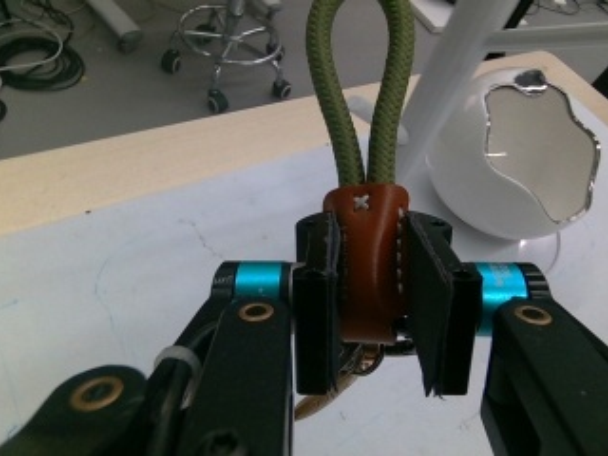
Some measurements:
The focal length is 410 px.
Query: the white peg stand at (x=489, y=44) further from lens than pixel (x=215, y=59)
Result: No.
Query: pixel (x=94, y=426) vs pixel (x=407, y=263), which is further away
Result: Pixel (x=407, y=263).
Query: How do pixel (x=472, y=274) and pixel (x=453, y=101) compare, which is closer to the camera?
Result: Pixel (x=472, y=274).
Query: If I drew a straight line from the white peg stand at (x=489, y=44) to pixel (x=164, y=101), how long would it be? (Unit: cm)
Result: 130.6 cm.
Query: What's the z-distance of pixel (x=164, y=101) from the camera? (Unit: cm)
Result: 131.1 cm.
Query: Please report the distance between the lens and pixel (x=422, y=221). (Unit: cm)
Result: 8.9 cm.
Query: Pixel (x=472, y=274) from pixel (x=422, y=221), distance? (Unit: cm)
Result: 2.1 cm.
